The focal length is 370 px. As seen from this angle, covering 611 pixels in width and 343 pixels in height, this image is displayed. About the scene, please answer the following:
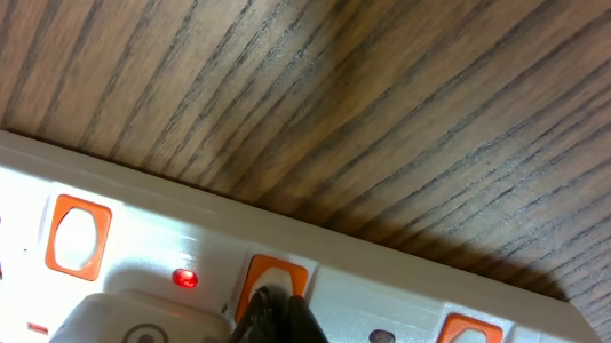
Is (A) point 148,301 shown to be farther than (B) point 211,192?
No

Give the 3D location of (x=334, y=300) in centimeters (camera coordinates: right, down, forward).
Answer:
(0.8, 3.5, 9.9)

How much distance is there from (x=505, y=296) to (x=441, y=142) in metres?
0.050

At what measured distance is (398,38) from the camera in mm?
92

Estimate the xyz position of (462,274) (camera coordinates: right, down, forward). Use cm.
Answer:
(4.7, 3.1, 11.3)

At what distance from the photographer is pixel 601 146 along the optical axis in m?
0.099

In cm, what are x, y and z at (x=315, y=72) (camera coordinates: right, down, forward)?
(0.2, -2.6, 9.7)

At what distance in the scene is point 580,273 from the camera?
4.57 inches

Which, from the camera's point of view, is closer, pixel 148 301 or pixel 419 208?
pixel 148 301

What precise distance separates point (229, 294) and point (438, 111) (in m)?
0.074

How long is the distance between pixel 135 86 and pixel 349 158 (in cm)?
6.3

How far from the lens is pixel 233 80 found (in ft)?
0.325

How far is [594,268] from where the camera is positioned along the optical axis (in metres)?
0.115

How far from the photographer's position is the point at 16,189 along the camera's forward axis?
0.094m

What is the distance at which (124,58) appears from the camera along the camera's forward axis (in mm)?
99

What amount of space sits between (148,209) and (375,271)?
0.064 metres

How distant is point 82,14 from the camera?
0.095 m

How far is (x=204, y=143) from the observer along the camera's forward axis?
0.353ft

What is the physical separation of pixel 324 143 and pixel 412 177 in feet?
0.088

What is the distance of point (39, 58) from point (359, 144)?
9.3 centimetres
